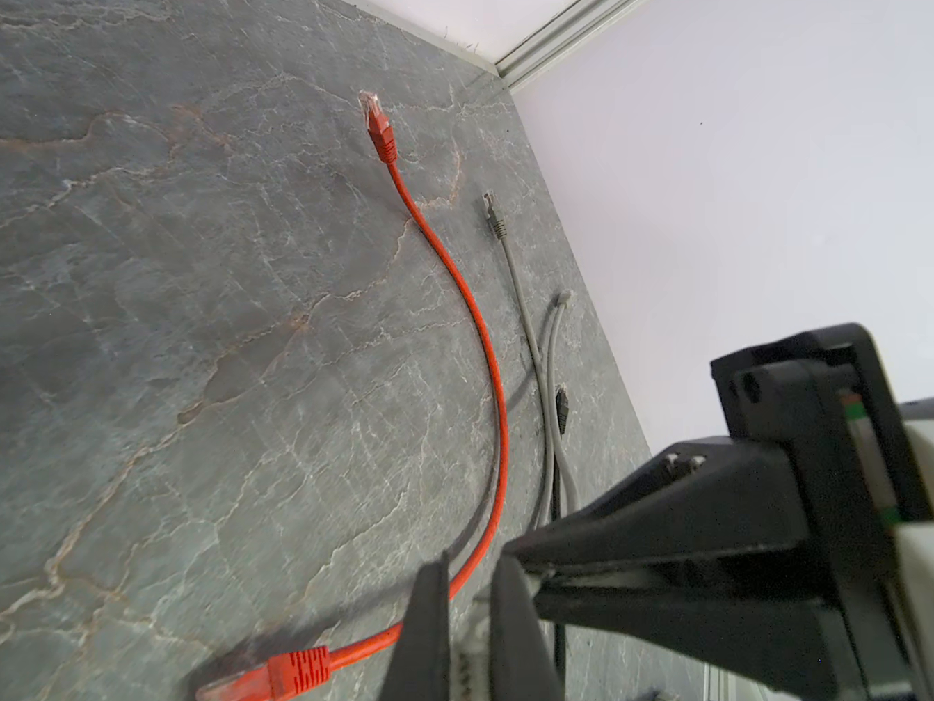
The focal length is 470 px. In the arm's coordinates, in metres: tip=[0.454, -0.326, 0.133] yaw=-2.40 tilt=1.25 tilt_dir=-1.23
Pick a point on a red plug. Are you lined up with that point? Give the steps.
Red plug: pixel (229, 699)
Where the gripper would land, going straight down: (185, 625)
Error right in the picture ≈ 0.016 m
Error up in the picture ≈ -0.019 m
Picture right, in the arm's axes = (cos(yaw), sin(yaw)) = (cos(-2.40), sin(-2.40)) = (-0.737, -0.675)
Picture up, in the arm's axes = (-sin(yaw), cos(yaw)) = (0.675, -0.737)
Move = error right * picture right + error up * picture up = 0.016 * (-0.737, -0.675) + (-0.019) * (0.675, -0.737) = (-0.025, 0.003) m
Goal = tip + move = (0.454, -0.326) + (-0.025, 0.003) = (0.429, -0.323) m
Length of the move = sqrt((-0.025)^2 + 0.003^2) = 0.025 m
Lined up (within 0.02 m)? 0.025 >= 0.02, so no
